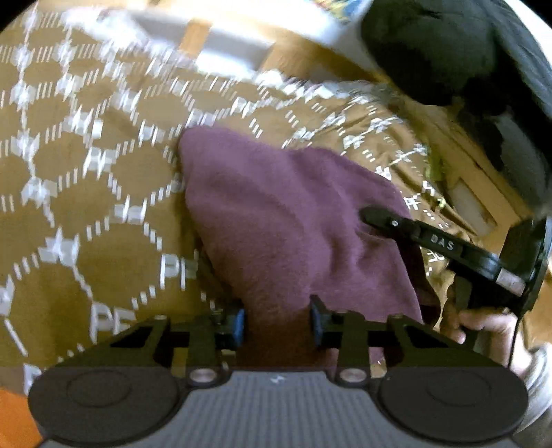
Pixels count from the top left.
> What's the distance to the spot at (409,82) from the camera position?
around 0.366 m
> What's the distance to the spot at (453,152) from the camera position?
around 0.477 m
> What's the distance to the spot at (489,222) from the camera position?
around 0.422 m
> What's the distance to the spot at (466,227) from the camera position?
around 0.399 m
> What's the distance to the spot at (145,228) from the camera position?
around 0.199 m
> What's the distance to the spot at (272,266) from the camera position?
around 0.151 m
